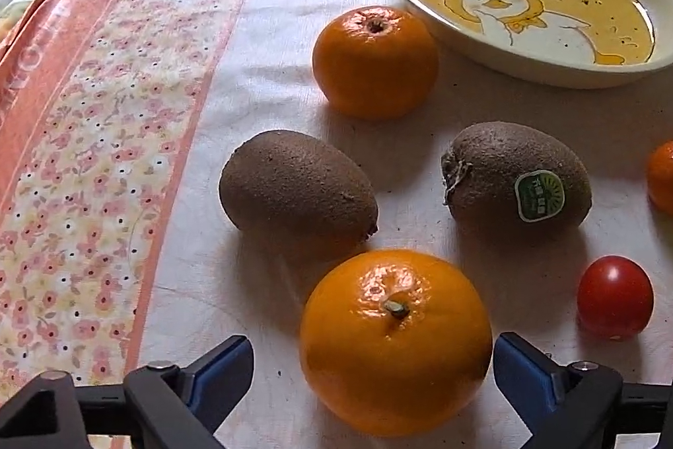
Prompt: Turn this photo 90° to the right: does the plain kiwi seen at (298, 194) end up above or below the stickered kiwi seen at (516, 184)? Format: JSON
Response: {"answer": "above"}

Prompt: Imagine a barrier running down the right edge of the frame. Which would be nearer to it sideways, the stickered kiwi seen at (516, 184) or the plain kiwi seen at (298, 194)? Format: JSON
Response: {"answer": "the stickered kiwi"}

